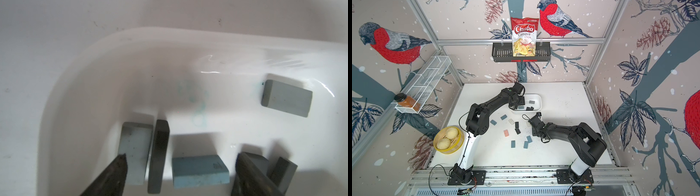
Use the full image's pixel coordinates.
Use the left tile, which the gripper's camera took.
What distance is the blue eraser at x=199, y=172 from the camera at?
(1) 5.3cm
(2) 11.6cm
(2) 11.6cm
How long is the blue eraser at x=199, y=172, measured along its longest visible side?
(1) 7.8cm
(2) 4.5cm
(2) 4.5cm
